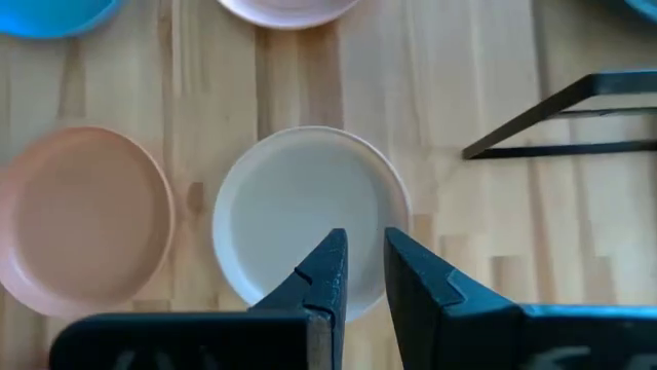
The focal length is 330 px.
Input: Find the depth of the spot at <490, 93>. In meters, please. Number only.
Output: 0.334
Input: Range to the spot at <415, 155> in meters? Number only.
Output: 0.333
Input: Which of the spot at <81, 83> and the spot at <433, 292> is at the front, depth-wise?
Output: spot at <433, 292>
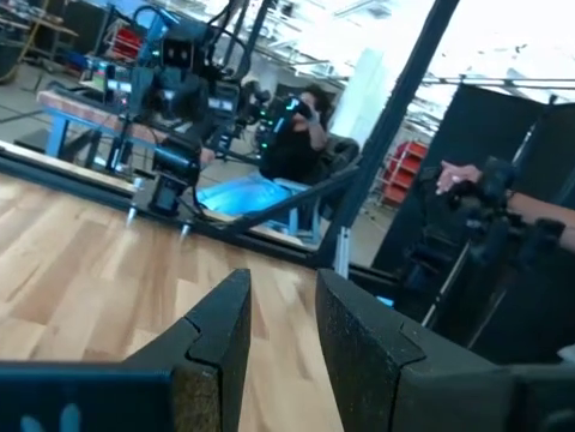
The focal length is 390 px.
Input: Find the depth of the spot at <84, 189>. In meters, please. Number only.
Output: 0.707
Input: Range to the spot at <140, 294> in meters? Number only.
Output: 0.498
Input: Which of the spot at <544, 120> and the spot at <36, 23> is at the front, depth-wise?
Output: spot at <544, 120>
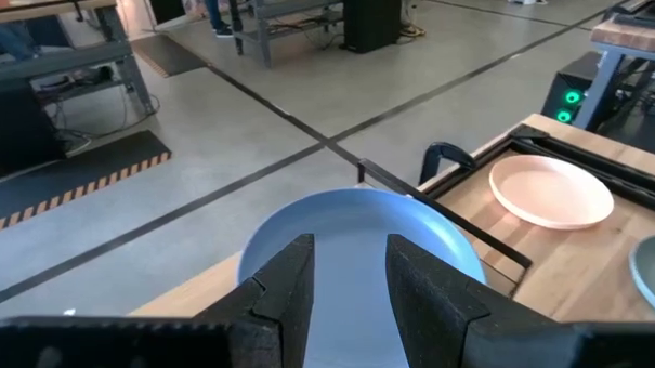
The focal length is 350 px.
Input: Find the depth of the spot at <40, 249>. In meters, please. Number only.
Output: 1.751
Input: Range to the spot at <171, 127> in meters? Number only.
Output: 2.706
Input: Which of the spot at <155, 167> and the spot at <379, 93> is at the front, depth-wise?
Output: spot at <155, 167>
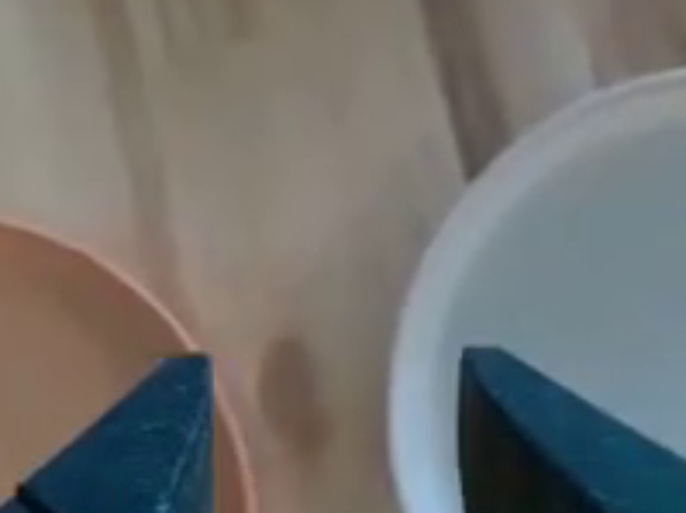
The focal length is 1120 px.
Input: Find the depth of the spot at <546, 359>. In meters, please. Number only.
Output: 0.328
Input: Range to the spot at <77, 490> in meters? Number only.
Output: 0.074
